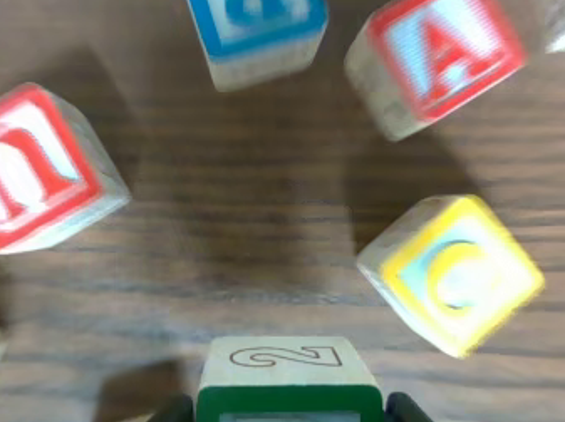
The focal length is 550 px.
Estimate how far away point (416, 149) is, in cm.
16.2
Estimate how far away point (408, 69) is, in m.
0.13
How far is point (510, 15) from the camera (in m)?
0.16
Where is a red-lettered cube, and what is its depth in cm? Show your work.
Pixel: (435, 51)
Opposite edges: (360, 93), (499, 10)
Apparent size = √((499 - 360)² + (93 - 10)²) = 162 px
Actual size ≈ 4.0 cm
Distance from the camera = focal length · actual size / apparent size = 550 · 4.0 / 162 = 13.6 cm
